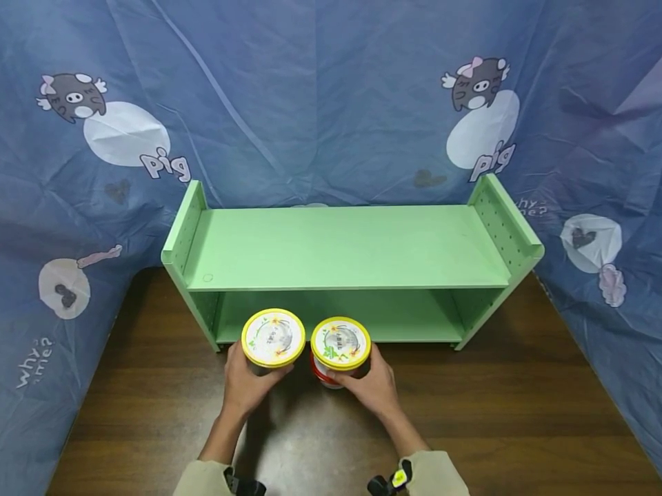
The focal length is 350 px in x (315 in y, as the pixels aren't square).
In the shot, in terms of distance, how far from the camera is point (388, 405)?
526 millimetres

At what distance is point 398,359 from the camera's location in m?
0.728

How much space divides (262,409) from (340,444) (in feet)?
0.508

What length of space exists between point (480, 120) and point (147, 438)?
0.807m

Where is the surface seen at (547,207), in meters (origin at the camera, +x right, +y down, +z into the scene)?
(0.448, -0.094, 0.774)

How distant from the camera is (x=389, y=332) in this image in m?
0.711

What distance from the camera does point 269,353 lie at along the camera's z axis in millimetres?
505

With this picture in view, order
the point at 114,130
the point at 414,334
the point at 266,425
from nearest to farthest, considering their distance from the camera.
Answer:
the point at 114,130, the point at 266,425, the point at 414,334

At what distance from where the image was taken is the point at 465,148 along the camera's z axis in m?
0.591

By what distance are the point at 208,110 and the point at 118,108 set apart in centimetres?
15.7

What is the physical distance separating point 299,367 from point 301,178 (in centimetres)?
39.7

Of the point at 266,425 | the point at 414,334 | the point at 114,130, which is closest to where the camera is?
the point at 114,130

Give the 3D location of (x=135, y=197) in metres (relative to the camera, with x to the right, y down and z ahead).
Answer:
(-0.388, -0.113, 0.654)

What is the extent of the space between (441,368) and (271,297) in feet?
1.251

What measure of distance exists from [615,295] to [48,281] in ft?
3.165

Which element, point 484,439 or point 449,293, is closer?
point 484,439

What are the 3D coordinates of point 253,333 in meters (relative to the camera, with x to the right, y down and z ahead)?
(-0.119, 0.145, 0.519)

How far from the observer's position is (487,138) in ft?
1.939

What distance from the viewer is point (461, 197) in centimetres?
69.4

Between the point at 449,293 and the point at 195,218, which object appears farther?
the point at 449,293

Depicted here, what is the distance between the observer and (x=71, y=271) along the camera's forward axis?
0.604 meters

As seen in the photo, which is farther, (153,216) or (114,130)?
(153,216)

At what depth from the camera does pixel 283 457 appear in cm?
59.2
